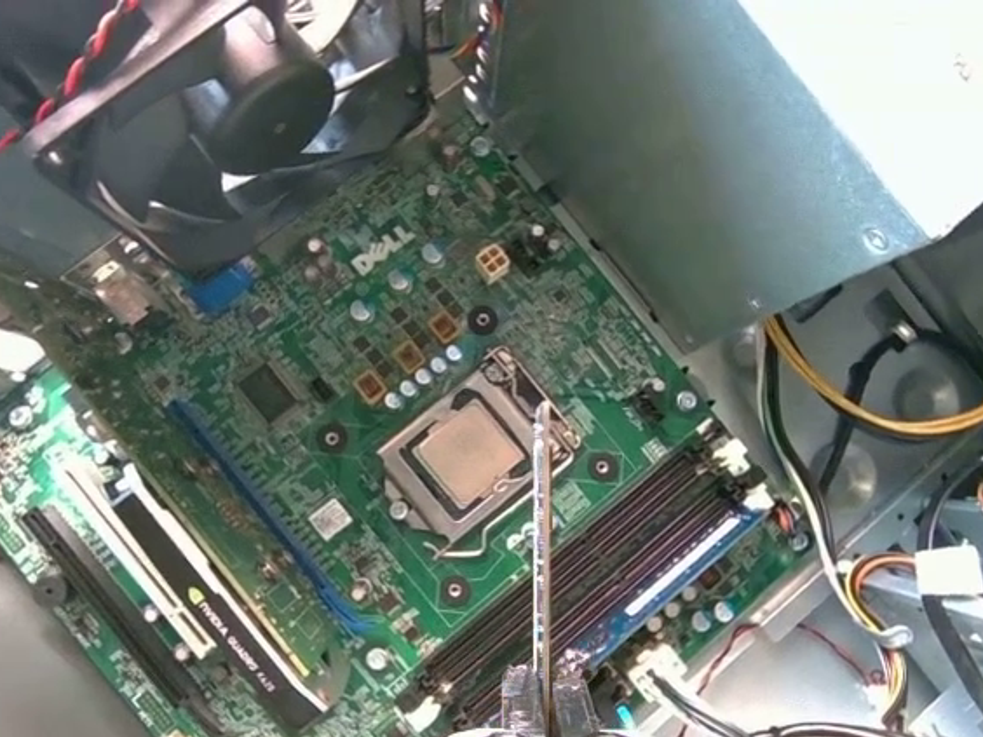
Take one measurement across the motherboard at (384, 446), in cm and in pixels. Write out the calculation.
True span ~ 26.0 cm
Edges: (27, 579), (661, 344)
Span in the image = sqrt((661 - 27)**2 + (579 - 344)**2) = 676 px
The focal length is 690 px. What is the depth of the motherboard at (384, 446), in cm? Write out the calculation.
Depth = focal length * true span / span in the image = 690 * 26.0 / 676 = 26.5 cm
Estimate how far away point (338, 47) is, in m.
0.199
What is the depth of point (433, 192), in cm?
26.7
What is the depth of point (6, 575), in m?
0.255
